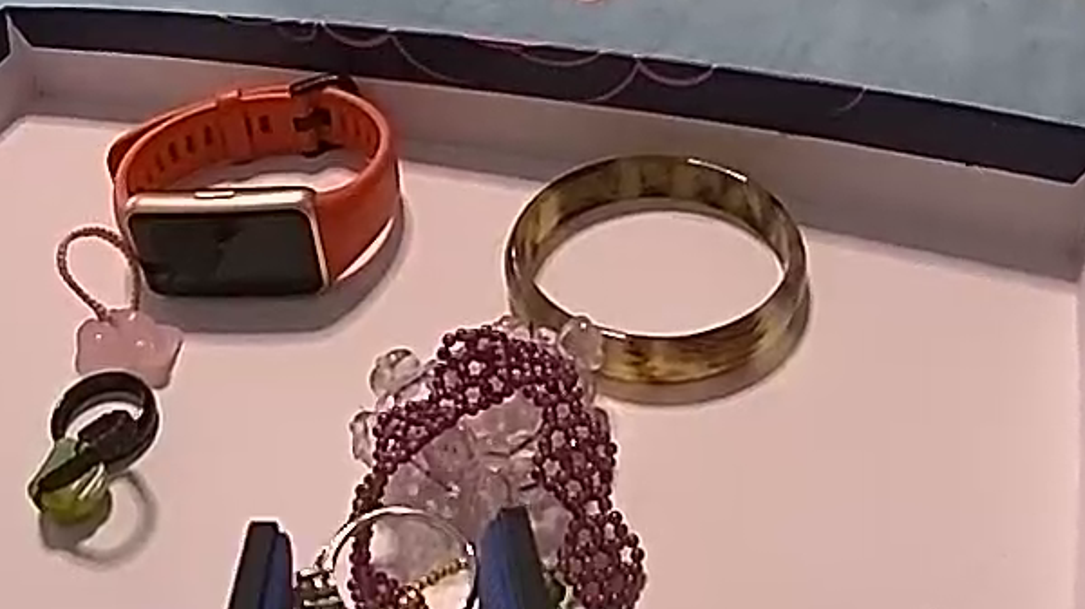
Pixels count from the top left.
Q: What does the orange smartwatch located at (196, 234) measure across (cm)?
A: Looks like 6.1 cm.
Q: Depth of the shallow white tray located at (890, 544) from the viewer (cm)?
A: Its depth is about 17.0 cm.
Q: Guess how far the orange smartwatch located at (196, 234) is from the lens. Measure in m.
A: Estimated at 0.232 m.
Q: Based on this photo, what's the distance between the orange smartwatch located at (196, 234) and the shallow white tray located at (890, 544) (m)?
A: About 0.149 m apart.
